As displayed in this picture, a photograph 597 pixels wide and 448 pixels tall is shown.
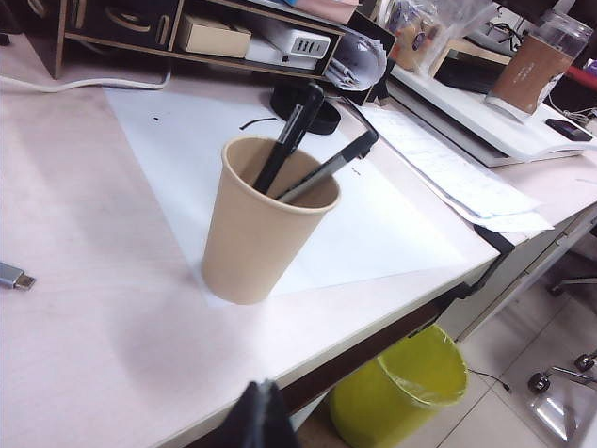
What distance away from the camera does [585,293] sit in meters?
1.959

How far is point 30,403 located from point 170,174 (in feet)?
0.696

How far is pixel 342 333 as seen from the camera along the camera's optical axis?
0.305 metres

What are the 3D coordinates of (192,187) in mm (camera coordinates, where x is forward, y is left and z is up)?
(366, 90, 31)

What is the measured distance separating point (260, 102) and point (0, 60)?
11.12 inches

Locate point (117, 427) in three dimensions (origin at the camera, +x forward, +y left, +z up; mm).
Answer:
(203, 85, -96)

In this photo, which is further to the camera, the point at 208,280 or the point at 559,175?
the point at 559,175

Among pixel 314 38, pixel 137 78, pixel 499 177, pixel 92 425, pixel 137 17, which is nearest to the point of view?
pixel 92 425

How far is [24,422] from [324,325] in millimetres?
181

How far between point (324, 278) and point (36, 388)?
204 mm

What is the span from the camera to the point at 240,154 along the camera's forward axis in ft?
0.855

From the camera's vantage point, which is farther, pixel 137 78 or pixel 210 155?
pixel 137 78

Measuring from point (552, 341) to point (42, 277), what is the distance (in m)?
1.724

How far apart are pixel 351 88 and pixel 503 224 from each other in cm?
28.9

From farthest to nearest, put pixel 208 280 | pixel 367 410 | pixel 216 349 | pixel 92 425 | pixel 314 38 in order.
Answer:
pixel 367 410 → pixel 314 38 → pixel 208 280 → pixel 216 349 → pixel 92 425

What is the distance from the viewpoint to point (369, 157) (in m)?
0.574

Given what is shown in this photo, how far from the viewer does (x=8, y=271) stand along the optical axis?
0.232 metres

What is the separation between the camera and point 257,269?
0.266 meters

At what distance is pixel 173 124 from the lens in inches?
17.16

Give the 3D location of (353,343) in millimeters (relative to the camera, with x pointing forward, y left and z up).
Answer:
(323, -42, -90)

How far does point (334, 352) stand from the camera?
1.001 ft

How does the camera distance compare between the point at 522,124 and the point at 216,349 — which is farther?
the point at 522,124

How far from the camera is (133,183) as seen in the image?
0.341m
